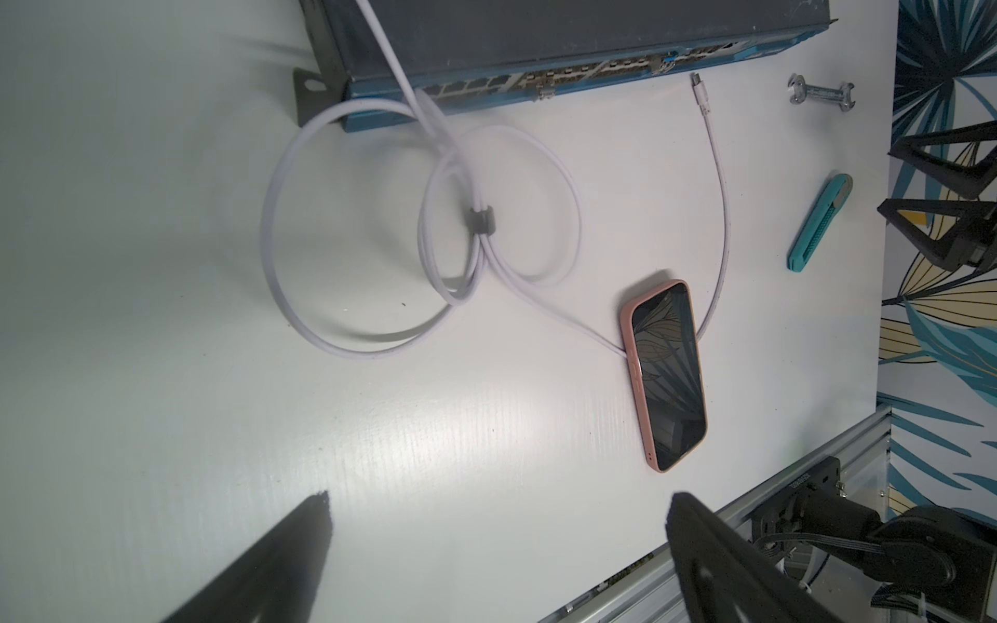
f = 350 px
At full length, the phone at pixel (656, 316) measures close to 14.7 cm.
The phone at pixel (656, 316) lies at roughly 28.8 cm from the camera.
